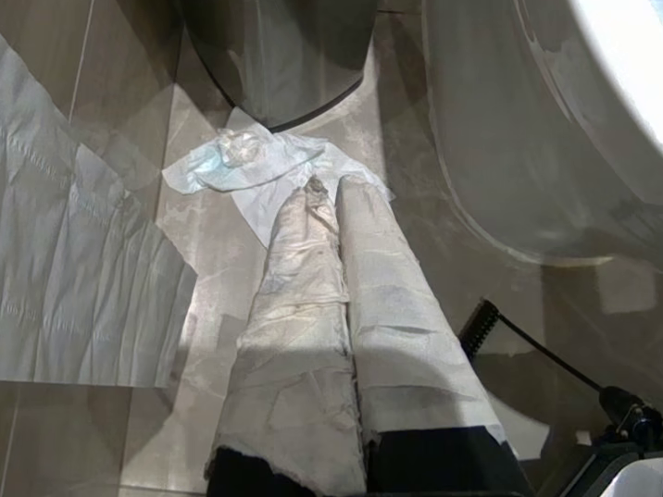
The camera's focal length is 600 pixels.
**how far is it the spot at (543,63) to the spot at (660,455)
In inches, please. Roughly is fine.**
11 inches

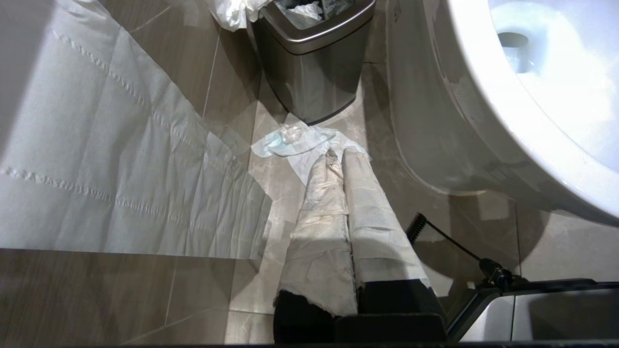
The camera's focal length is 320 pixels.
**how far is it the spot at (340,62) to the spot at (585,176)
In inches, please. Roughly is fine.**
16 inches

